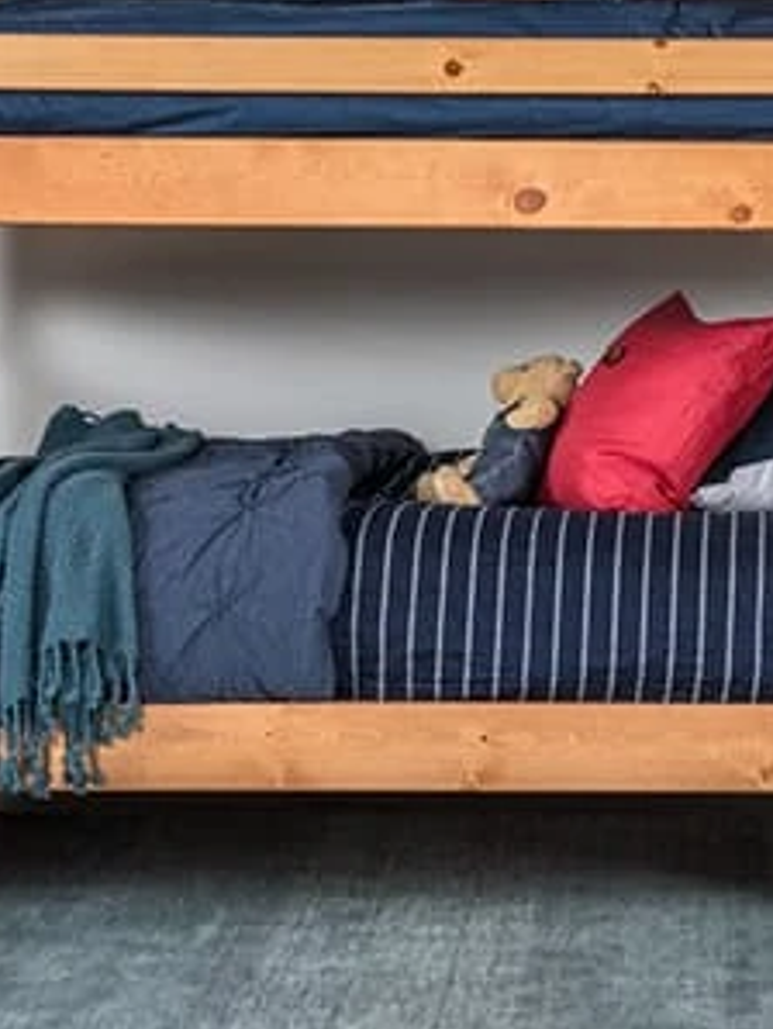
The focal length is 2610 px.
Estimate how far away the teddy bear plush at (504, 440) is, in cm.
343.8
